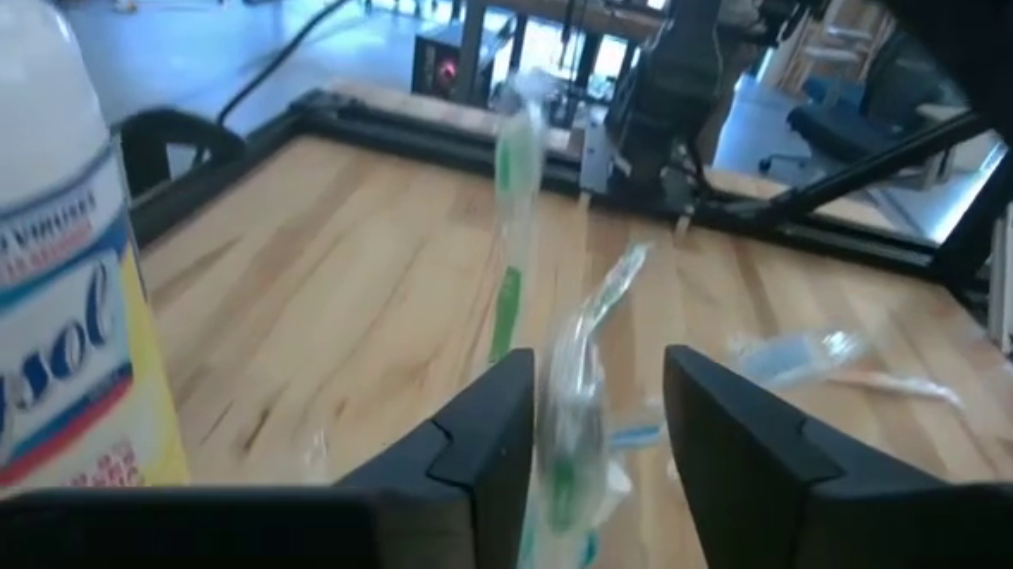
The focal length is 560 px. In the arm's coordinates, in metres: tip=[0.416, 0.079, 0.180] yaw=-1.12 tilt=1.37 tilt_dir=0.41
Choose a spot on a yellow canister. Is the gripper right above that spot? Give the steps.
Yellow canister: at (62, 277)
Spot straight below the gripper: below the picture
Gap right in the picture: about -0.135 m
Gap up in the picture: about 0.038 m
Picture right, in the arm's axes = (cos(yaw), sin(yaw)) = (cos(-1.12), sin(-1.12)) = (0.436, -0.900)
Picture up, in the arm's axes = (-sin(yaw), cos(yaw)) = (0.900, 0.436)
Move = gap right * picture right + gap up * picture up = -0.135 * (0.436, -0.900) + 0.038 * (0.900, 0.436) = (-0.025, 0.138) m
New position = tip + move = (0.416, 0.079) + (-0.025, 0.138) = (0.391, 0.217) m
Length of the move = sqrt((-0.025)^2 + 0.138^2) = 0.140 m
Lined up (within 0.02 m)? 0.140 >= 0.02, so no
